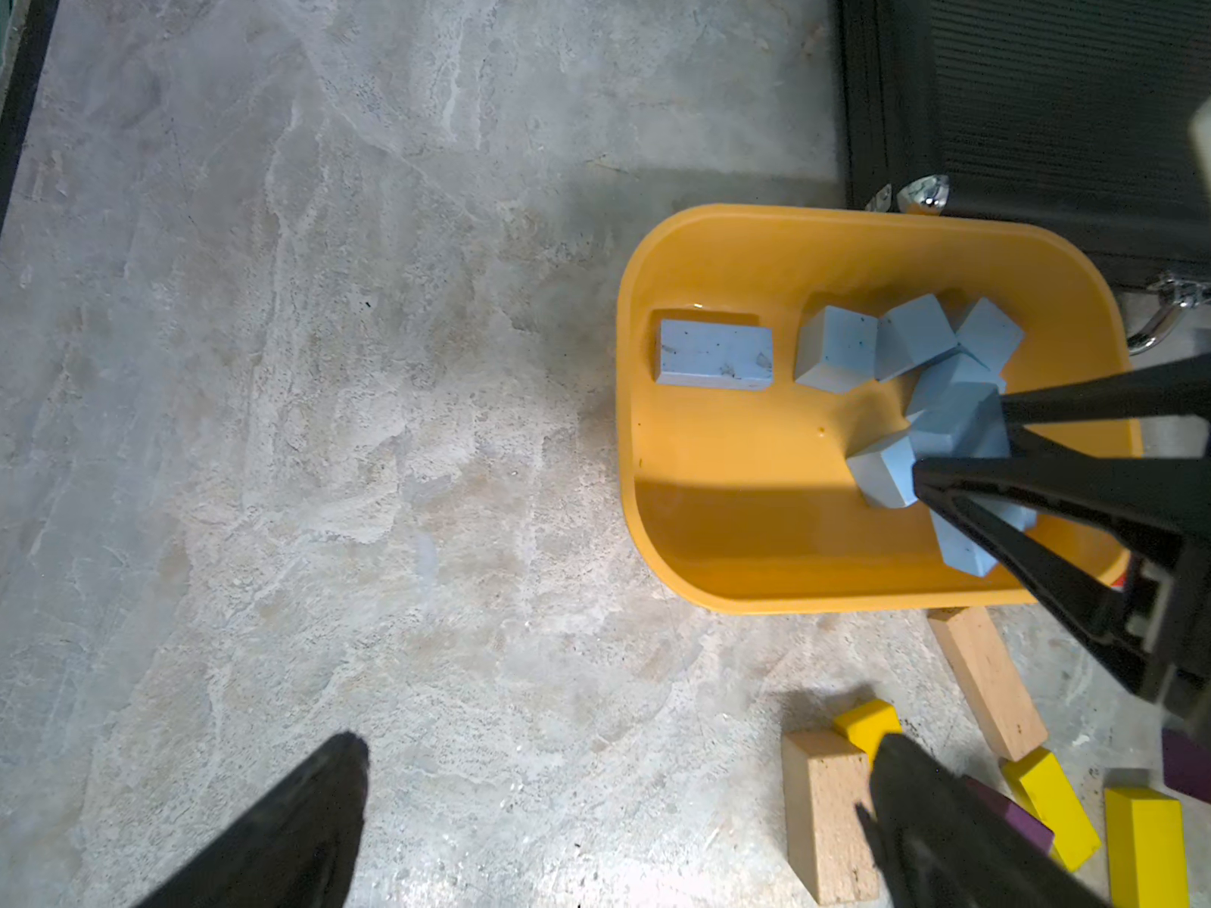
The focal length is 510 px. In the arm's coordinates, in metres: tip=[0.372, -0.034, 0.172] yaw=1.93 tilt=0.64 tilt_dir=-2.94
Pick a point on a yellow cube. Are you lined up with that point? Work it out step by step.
Yellow cube: at (1144, 815)
Going straight down, the gripper lands at: (578, 625)
Gap right in the picture ≈ 0.300 m
Gap up in the picture ≈ -0.095 m
Picture right, in the arm's axes = (cos(yaw), sin(yaw)) = (cos(1.93), sin(1.93)) = (-0.352, 0.936)
Picture up, in the arm's axes = (-sin(yaw), cos(yaw)) = (-0.936, -0.352)
Move = gap right × picture right + gap up × picture up = 0.300 × (-0.352, 0.936) + (-0.095) × (-0.936, -0.352) = (-0.017, 0.314) m
Goal = tip + move = (0.372, -0.034) + (-0.017, 0.314) = (0.355, 0.280) m
Length of the move = √((-0.017)² + 0.314²) = 0.314 m
Lined up (within 0.02 m)? 0.314 ≥ 0.02, so no
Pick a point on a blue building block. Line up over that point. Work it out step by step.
Blue building block: at (916, 335)
Going straight down, the gripper lands at: (578, 625)
Gap right in the picture ≈ 0.174 m
Gap up in the picture ≈ 0.138 m
Picture right, in the arm's axes = (cos(yaw), sin(yaw)) = (cos(1.93), sin(1.93)) = (-0.352, 0.936)
Picture up, in the arm's axes = (-sin(yaw), cos(yaw)) = (-0.936, -0.352)
Move = gap right × picture right + gap up × picture up = 0.174 × (-0.352, 0.936) + 0.138 × (-0.936, -0.352) = (-0.190, 0.114) m
Goal = tip + move = (0.372, -0.034) + (-0.190, 0.114) = (0.182, 0.080) m
Length of the move = √((-0.190)² + 0.114²) = 0.222 m
Already lined up (within 0.02 m)? 0.222 ≥ 0.02, so no
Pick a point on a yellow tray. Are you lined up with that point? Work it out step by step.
Yellow tray: at (760, 534)
Going straight down, the gripper lands at: (578, 625)
Gap right in the picture ≈ 0.095 m
Gap up in the picture ≈ 0.042 m
Picture right, in the arm's axes = (cos(yaw), sin(yaw)) = (cos(1.93), sin(1.93)) = (-0.352, 0.936)
Picture up, in the arm's axes = (-sin(yaw), cos(yaw)) = (-0.936, -0.352)
Move = gap right × picture right + gap up × picture up = 0.095 × (-0.352, 0.936) + 0.042 × (-0.936, -0.352) = (-0.073, 0.074) m
Goal = tip + move = (0.372, -0.034) + (-0.073, 0.074) = (0.299, 0.040) m
Length of the move = √((-0.073)² + 0.074²) = 0.104 m
Lined up (within 0.02 m)? 0.104 ≥ 0.02, so no
